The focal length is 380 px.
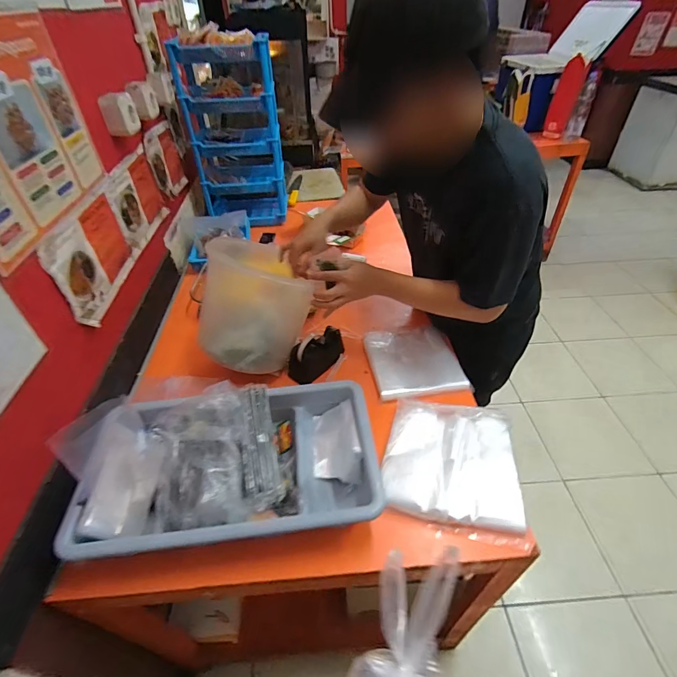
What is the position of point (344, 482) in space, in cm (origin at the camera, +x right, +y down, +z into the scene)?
(1.0, 25.8, 68.3)

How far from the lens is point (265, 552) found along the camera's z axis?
2.143ft

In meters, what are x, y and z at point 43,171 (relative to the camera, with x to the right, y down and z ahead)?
(-0.528, -0.298, 0.681)

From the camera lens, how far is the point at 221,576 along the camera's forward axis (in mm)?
641

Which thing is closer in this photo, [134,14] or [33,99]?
[33,99]

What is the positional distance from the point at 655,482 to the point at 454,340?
130.0cm

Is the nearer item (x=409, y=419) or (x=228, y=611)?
(x=409, y=419)

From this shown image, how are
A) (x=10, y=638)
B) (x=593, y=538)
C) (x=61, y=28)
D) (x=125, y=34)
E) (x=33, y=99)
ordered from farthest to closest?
(x=593, y=538) → (x=125, y=34) → (x=61, y=28) → (x=33, y=99) → (x=10, y=638)

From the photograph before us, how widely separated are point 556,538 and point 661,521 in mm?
391

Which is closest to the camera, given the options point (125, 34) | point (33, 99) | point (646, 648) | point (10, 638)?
point (10, 638)

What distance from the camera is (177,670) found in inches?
44.22

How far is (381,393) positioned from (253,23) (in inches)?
75.06

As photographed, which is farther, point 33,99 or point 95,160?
point 95,160

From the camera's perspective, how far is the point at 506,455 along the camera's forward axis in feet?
2.423

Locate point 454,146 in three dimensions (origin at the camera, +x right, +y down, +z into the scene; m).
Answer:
(0.231, -0.383, 0.762)

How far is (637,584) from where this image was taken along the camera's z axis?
4.563ft

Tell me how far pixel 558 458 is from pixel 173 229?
180.7 centimetres

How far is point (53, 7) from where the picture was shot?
0.743 metres

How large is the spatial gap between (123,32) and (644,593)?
246.2 cm

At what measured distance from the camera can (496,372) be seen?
3.368 ft

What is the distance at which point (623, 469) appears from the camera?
63.17 inches

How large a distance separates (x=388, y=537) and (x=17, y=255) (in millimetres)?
853

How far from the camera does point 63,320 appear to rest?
0.701m
